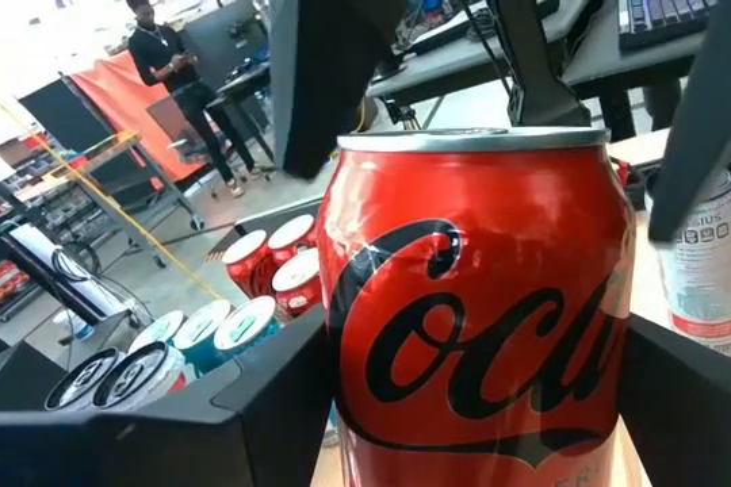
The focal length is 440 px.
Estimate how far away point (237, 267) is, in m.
0.470
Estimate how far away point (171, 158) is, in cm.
446.4
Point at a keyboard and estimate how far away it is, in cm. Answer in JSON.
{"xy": [654, 20], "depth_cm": 71.1}
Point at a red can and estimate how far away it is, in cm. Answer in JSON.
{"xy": [477, 218], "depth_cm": 6.9}
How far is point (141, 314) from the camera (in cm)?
304.6
